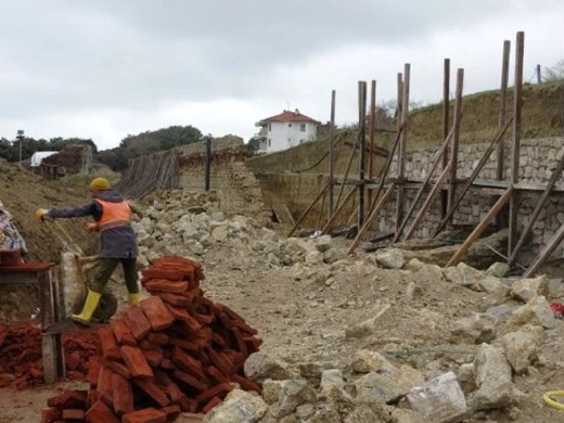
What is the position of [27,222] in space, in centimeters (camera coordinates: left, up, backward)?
(347, -16, -962)

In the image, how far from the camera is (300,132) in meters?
70.3

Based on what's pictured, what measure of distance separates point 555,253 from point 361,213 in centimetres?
682

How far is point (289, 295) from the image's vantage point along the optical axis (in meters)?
10.2

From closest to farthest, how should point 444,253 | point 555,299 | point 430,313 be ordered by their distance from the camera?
point 430,313 < point 555,299 < point 444,253

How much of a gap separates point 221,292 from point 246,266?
2.16 meters

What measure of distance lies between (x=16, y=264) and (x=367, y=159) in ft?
58.0

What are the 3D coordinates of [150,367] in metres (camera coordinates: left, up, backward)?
(0.82, -0.97, -4.42)

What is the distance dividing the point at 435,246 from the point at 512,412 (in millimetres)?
9639

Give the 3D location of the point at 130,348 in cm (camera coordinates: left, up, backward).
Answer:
(94, -86, -442)

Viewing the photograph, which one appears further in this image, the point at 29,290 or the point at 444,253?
the point at 444,253

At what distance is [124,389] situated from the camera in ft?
13.9

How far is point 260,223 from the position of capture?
19.5 metres

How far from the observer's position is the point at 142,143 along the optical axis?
51750 millimetres

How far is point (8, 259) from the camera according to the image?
231 inches

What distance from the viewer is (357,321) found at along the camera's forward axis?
26.5 ft

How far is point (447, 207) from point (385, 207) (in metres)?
4.38

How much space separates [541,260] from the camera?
997 cm

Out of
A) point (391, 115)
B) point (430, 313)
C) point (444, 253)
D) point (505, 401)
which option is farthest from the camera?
point (391, 115)

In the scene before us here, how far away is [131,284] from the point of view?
23.7ft

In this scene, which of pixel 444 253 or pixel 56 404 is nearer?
pixel 56 404

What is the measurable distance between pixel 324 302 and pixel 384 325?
251 cm

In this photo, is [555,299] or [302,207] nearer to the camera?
[555,299]
